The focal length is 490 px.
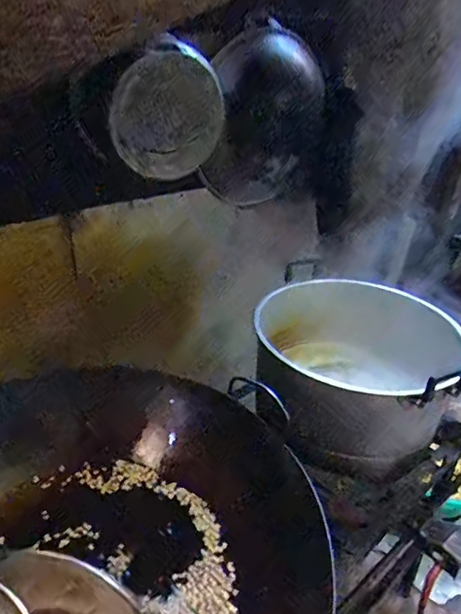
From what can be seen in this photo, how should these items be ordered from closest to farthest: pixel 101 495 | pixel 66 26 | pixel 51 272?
pixel 66 26
pixel 101 495
pixel 51 272

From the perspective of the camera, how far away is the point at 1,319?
3.673 ft

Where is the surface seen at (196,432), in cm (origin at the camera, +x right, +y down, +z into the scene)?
(-7.9, 29.6, 115.4)

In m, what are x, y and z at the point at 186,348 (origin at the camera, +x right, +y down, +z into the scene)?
(-0.133, 0.126, 1.480)

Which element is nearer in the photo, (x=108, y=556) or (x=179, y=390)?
(x=108, y=556)

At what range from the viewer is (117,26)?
90.6 centimetres

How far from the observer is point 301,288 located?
58.82 inches

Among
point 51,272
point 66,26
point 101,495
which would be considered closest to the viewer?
point 66,26

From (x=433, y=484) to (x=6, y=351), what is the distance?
1.129 m

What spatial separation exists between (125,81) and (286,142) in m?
0.431

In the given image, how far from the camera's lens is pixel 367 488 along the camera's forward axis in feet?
3.964

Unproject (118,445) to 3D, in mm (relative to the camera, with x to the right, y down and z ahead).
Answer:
(-264, 328, 1157)

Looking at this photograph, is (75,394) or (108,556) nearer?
(108,556)

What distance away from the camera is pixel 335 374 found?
1.520 meters

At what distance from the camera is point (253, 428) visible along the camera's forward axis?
1.130m

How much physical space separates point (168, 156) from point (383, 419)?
3.003 feet

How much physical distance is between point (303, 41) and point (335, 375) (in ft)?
3.037

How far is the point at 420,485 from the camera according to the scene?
128.7 centimetres

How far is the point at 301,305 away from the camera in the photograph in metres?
1.529

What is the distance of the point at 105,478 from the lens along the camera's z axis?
1.129 metres

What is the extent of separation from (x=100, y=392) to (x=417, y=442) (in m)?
0.903

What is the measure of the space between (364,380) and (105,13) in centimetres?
124.1

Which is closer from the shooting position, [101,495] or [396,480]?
[101,495]
